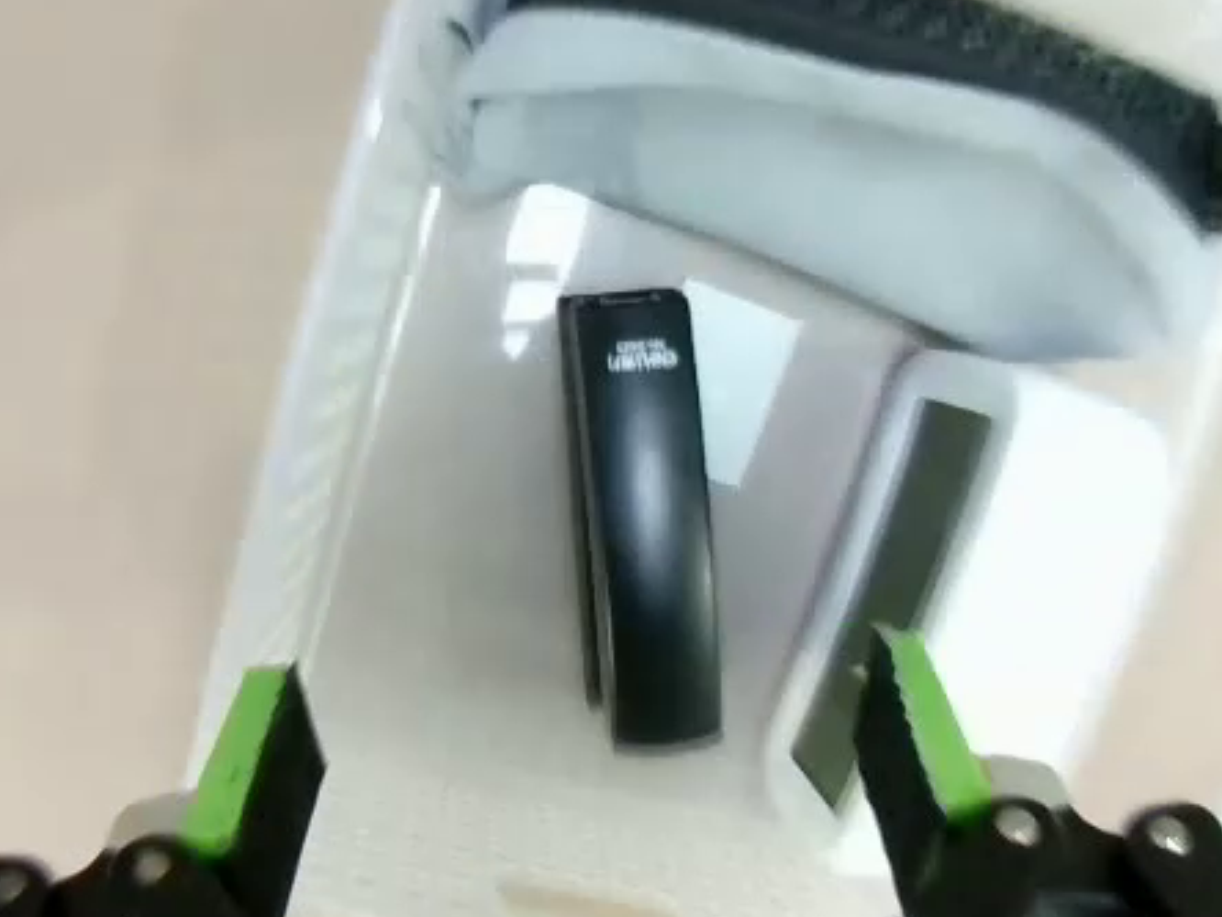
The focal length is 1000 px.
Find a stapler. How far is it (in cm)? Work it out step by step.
Location: (639, 530)
Opposite edges: (577, 525), (709, 515)
Size in pixels = sqrt((709 - 577)^2 + (525 - 515)^2) = 132 px
Actual size: about 3.4 cm
Distance = focal length * actual size / size in pixels = 1000 * 3.4 / 132 = 25.8 cm
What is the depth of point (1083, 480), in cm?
20.7
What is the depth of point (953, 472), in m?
0.229
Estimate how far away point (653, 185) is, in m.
0.245
